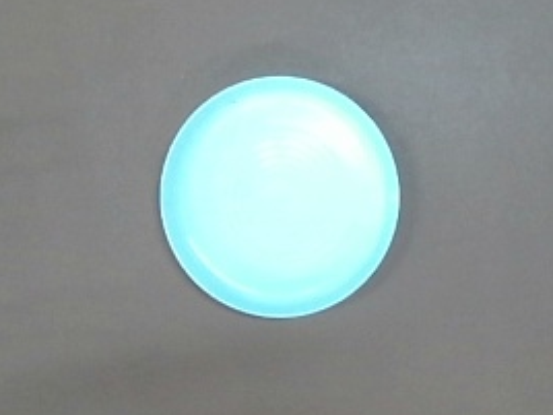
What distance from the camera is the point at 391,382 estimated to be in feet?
2.083

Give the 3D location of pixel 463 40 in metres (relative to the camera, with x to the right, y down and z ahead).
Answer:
(0.143, -0.126, 0.627)

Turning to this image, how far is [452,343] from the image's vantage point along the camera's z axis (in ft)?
2.074

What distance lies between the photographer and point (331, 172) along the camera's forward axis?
62.7 centimetres

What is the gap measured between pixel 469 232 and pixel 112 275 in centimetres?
28.6

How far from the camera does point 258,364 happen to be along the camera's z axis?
639 millimetres

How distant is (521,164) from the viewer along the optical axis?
0.627 meters

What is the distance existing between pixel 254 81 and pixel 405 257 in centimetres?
17.9

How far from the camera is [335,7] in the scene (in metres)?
0.631

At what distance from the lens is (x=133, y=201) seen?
64.0cm

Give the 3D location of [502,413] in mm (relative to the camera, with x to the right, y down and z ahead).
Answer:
(185, 168, 631)

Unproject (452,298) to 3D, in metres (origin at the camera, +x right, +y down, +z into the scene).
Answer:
(0.141, 0.073, 0.632)

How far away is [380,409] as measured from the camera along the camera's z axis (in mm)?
636

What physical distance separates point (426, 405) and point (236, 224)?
212 mm

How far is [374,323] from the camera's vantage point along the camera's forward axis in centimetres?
63.5

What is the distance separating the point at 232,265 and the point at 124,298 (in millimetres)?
91

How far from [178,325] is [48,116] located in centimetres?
19.2

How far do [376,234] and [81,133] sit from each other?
0.243 meters
